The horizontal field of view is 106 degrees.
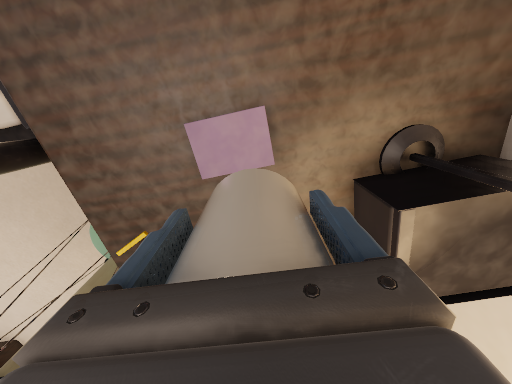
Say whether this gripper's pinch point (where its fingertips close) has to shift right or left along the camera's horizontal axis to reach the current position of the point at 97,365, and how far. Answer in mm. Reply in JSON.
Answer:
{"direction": "left", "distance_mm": 31}

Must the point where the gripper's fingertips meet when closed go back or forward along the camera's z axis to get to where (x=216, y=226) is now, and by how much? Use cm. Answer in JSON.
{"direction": "back", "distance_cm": 5.0}

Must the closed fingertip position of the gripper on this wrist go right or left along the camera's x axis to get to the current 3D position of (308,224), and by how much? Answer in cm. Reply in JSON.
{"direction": "right", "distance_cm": 3.8}

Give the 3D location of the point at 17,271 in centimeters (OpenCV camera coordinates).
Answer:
(-211.7, 70.6, 171.8)

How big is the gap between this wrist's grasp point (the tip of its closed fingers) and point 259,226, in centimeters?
5.7

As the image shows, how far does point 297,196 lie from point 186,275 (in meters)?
0.11

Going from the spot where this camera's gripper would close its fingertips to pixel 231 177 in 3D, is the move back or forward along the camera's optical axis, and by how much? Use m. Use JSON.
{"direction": "forward", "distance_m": 0.024}

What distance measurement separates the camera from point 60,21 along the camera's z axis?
453 mm

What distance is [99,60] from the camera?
48.4 centimetres

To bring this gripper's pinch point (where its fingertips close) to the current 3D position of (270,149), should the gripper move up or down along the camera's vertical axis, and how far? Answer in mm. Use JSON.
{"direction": "up", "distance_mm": 134}

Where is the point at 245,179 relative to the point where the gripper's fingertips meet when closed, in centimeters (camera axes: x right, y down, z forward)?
(-0.3, -2.5, 0.7)

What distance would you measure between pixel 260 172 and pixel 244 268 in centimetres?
11.5

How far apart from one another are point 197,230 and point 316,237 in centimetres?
7.0

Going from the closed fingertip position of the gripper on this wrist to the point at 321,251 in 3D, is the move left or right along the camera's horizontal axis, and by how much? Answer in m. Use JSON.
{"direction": "right", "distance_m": 0.039}

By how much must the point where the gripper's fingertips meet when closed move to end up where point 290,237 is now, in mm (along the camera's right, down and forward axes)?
(22, 7, -60)

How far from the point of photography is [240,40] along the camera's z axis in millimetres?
470

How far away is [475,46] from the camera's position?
0.48m

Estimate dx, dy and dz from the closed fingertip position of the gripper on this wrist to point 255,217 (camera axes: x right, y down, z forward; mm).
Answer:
(5, -1, -49)

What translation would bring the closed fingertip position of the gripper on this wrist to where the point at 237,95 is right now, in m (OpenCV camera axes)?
(-0.044, -0.272, 0.364)

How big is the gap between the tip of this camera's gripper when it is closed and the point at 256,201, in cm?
3.3
